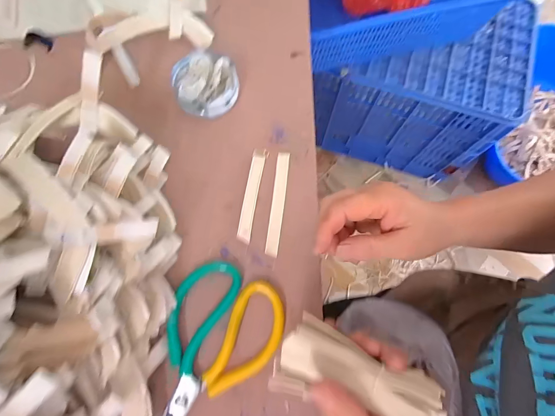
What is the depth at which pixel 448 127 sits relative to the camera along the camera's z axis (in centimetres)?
85.0

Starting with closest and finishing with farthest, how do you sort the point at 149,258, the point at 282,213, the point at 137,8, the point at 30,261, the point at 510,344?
the point at 30,261 → the point at 510,344 → the point at 149,258 → the point at 282,213 → the point at 137,8

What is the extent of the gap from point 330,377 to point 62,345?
18.6 cm

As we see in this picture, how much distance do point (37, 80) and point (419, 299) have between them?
514mm

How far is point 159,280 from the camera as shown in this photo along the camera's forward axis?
0.298 m

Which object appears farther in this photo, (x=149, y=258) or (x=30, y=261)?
(x=149, y=258)

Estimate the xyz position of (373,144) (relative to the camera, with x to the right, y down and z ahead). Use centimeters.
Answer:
(30.5, -20.1, 101.8)

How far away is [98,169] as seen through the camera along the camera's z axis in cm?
27.9

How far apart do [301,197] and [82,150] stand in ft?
0.694

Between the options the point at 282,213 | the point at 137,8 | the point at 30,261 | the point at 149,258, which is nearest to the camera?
the point at 30,261

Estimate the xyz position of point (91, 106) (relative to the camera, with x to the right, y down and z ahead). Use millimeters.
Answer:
(-169, -92, 292)

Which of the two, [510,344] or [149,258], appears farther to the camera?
[149,258]

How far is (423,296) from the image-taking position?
382 millimetres

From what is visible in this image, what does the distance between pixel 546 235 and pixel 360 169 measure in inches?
31.65

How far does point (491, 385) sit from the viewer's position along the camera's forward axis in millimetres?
235

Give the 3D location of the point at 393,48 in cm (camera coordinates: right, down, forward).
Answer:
(27.0, -37.4, 75.1)

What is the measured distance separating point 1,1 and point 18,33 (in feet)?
0.147

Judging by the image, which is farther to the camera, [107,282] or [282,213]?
[282,213]

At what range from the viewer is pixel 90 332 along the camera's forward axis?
0.228 meters

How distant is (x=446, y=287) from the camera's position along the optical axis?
38.3cm

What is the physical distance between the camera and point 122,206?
26.2 centimetres

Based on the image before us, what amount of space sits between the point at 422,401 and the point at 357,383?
4.6 centimetres

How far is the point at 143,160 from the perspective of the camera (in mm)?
325
